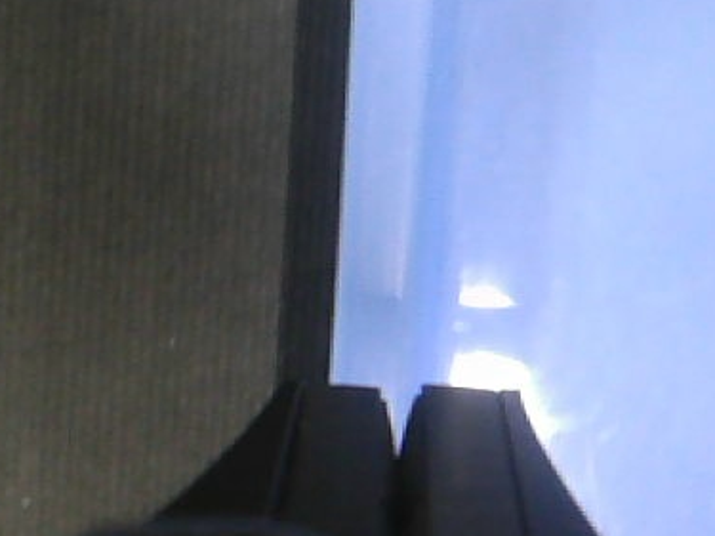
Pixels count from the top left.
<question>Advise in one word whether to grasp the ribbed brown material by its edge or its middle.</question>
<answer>Edge</answer>
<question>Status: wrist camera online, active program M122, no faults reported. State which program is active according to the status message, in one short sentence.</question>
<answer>The active program is M122.</answer>
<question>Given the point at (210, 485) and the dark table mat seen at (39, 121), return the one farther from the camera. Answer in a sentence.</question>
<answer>My answer is the dark table mat seen at (39, 121).</answer>
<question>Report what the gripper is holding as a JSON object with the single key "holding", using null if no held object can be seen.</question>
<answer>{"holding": null}</answer>
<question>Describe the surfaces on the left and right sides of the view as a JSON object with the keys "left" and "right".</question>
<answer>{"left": "dark brownish ribbed surface with a black edge", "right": "shiny light blue surface"}</answer>
